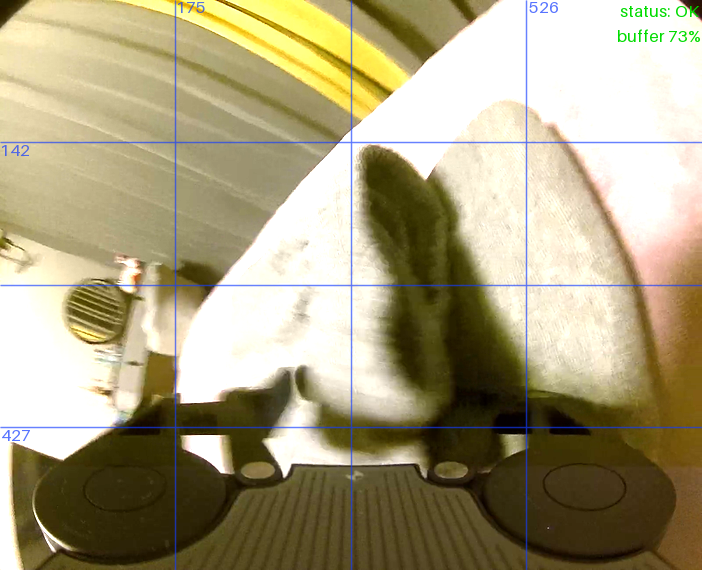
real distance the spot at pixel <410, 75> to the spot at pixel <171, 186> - 106.0 cm
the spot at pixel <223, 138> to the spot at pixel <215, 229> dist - 51.7 cm
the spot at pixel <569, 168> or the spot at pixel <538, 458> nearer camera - the spot at pixel <538, 458>
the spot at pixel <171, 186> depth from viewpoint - 118.8 cm
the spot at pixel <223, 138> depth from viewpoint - 103.5 cm
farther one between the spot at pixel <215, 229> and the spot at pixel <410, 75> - the spot at pixel <215, 229>
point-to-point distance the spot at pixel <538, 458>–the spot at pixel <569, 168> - 11.5 cm
